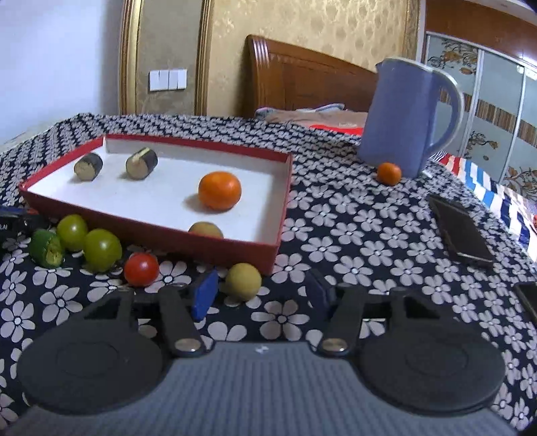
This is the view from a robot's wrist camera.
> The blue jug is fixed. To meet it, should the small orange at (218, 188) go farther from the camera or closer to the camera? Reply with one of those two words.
Farther.
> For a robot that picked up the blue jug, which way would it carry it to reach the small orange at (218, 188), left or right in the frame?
Left.
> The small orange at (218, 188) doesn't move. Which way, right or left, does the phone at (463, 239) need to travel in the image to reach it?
Left.
